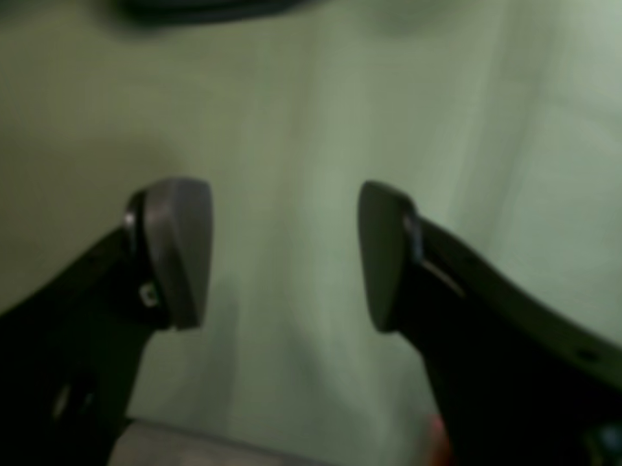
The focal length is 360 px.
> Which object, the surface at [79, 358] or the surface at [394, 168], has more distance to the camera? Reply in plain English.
When the surface at [79, 358] and the surface at [394, 168] are compared by camera distance, the farther is the surface at [394, 168].
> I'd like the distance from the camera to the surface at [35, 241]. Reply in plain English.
The depth at the surface at [35, 241] is 16.7 cm.
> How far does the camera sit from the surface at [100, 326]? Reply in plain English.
From the lens, the surface at [100, 326] is about 6.8 cm away.
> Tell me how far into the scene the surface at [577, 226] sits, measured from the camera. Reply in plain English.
The photo places the surface at [577, 226] at a depth of 22.6 cm.
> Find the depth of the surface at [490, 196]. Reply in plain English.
The photo places the surface at [490, 196] at a depth of 21.5 cm.
